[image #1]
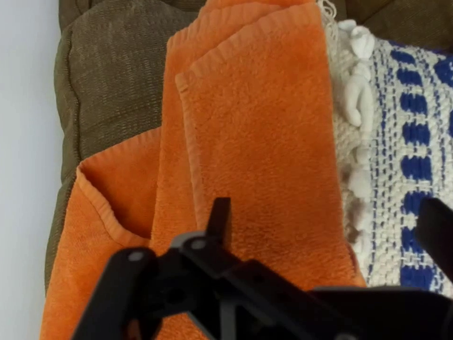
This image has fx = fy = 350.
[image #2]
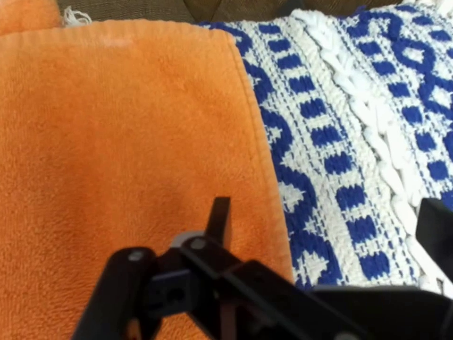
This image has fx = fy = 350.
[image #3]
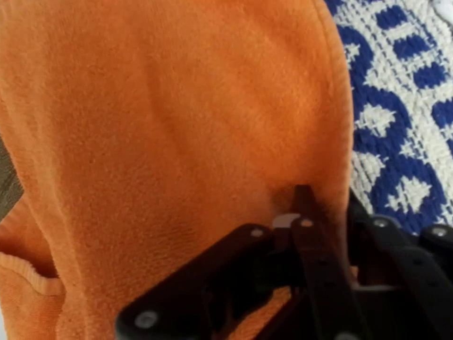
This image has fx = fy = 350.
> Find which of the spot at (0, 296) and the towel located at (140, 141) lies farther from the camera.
spot at (0, 296)
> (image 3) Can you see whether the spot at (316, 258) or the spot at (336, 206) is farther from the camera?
spot at (336, 206)
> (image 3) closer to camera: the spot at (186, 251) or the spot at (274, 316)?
spot at (274, 316)
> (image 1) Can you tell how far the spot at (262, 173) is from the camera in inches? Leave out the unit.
6.8
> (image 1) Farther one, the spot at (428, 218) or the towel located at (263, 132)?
towel located at (263, 132)
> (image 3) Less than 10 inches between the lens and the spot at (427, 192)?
yes
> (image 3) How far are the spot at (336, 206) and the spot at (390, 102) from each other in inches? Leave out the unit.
2.9
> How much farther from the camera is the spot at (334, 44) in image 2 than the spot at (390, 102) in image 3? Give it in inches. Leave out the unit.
3.2
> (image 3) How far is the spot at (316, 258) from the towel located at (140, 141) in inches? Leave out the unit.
4.1
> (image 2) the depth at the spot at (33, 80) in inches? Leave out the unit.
8.1
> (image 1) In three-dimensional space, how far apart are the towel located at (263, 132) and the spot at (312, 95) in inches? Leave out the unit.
1.3
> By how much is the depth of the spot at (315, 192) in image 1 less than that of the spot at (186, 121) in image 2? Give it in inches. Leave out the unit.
1.9
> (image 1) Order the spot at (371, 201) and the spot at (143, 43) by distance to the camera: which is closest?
spot at (371, 201)
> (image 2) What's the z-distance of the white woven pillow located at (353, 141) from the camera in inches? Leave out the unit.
8.8
